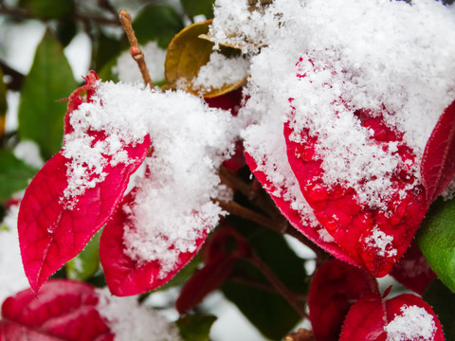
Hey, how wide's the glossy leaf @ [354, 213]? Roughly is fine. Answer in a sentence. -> The span of the glossy leaf @ [354, 213] from edge to edge is 3 cm.
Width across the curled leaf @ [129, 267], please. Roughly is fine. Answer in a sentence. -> The true width of the curled leaf @ [129, 267] is 3 cm.
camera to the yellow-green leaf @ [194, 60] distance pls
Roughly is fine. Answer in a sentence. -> The depth at the yellow-green leaf @ [194, 60] is 20 cm.
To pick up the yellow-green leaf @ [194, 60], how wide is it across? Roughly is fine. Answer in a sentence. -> For the yellow-green leaf @ [194, 60], the width is 2 cm.
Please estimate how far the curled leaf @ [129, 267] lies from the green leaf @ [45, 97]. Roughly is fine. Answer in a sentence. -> The curled leaf @ [129, 267] and the green leaf @ [45, 97] are 9 cm apart.
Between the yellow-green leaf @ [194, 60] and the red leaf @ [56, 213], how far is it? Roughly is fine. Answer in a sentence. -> Going straight from the red leaf @ [56, 213] to the yellow-green leaf @ [194, 60] covers 6 cm.
